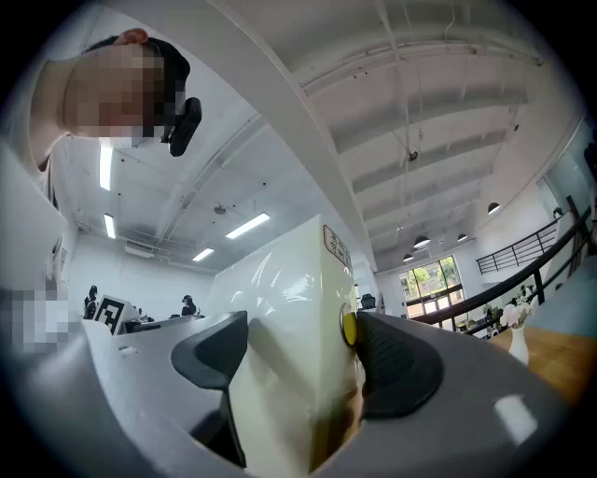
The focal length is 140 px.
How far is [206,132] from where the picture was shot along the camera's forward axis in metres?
1.48

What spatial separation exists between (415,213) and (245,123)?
225.70 inches

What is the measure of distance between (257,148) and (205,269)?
4.74m

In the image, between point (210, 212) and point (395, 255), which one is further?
point (395, 255)

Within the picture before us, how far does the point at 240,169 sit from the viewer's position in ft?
7.77

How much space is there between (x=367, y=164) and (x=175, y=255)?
20.946 feet

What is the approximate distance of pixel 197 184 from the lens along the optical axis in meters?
2.31

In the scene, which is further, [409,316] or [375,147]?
[409,316]

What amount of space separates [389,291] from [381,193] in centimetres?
495.4

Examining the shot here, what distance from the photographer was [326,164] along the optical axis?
96.1cm

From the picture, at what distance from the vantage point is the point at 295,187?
10.046ft

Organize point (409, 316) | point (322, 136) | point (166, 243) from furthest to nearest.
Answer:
point (409, 316), point (166, 243), point (322, 136)

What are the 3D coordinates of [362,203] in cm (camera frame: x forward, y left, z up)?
(393.7, -190.4, 114.0)

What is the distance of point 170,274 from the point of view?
3841mm

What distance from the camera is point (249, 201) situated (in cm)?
323.4

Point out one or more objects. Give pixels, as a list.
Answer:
- box [279, 307]
- round yellow sticker [349, 330]

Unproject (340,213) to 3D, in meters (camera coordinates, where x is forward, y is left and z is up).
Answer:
(1.569, -0.486, 0.331)

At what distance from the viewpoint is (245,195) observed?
9.955ft
